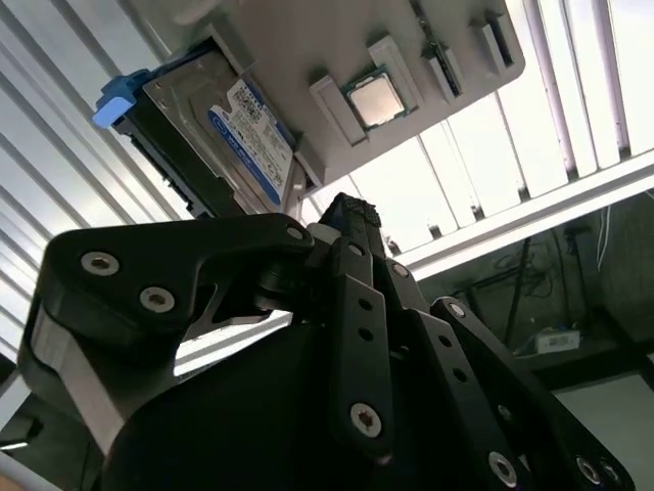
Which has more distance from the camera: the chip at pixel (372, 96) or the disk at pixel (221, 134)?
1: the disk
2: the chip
2

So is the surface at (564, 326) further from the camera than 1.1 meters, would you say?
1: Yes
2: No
1

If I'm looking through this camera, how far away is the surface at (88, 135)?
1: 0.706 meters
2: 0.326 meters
2

